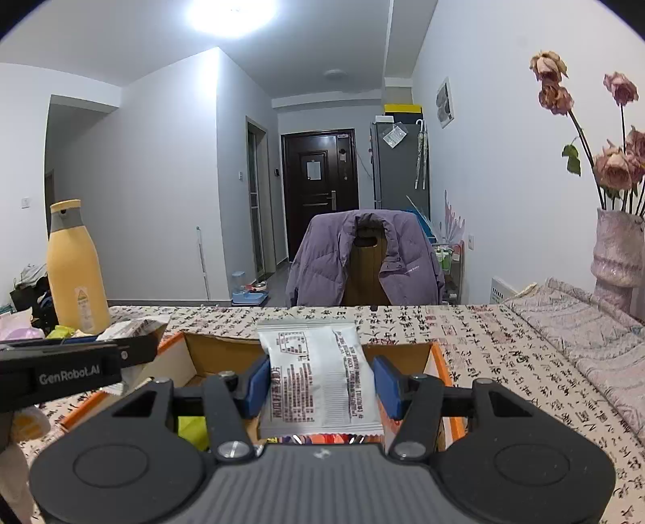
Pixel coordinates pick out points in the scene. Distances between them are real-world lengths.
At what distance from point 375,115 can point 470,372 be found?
181.29 inches

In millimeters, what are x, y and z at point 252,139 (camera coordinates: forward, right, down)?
(3430, -915, -1945)

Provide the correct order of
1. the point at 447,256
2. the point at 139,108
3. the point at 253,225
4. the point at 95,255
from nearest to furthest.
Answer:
the point at 95,255, the point at 447,256, the point at 139,108, the point at 253,225

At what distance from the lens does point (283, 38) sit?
2.160 m

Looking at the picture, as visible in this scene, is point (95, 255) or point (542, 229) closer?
point (95, 255)

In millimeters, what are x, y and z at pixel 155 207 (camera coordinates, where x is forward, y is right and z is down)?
(2585, -1686, -841)

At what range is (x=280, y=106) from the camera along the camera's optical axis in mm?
3887

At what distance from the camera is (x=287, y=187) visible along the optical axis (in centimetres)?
451.7

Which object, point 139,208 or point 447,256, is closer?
point 447,256

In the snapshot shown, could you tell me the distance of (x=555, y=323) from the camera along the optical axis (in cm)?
43.2

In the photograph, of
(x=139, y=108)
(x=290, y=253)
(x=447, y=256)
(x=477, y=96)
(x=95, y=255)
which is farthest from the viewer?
(x=290, y=253)

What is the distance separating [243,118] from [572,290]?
3445 mm

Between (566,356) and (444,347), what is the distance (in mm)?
208

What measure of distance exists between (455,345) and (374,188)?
2640 millimetres

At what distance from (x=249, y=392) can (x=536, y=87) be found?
48.61 inches

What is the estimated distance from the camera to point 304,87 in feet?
11.590

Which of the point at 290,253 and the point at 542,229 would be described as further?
the point at 290,253

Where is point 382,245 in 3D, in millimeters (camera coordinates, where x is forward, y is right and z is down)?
(1143, 228, -177)

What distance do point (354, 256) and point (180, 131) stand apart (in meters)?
2.368

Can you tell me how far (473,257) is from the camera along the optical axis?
163.5 cm

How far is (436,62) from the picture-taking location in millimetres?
1733

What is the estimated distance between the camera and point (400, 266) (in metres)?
1.067

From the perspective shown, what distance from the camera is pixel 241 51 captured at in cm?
232.2
